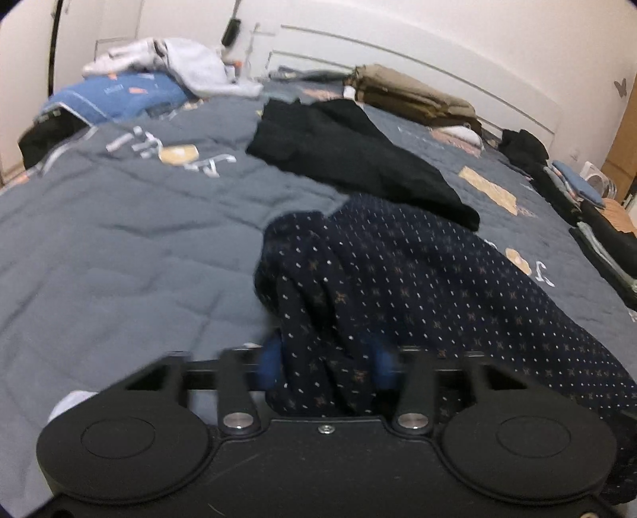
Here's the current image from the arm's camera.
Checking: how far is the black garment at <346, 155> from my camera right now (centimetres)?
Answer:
40.7 cm, roughly.
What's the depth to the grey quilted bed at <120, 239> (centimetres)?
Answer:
I'd estimate 22.4 cm.
